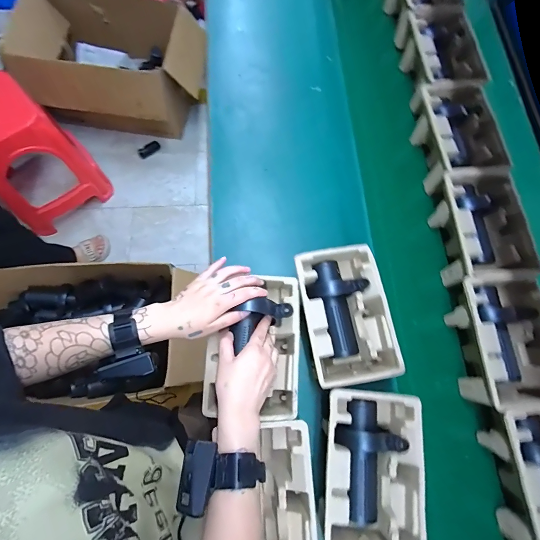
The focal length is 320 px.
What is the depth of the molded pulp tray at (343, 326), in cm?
57.8
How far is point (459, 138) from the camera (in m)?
0.664
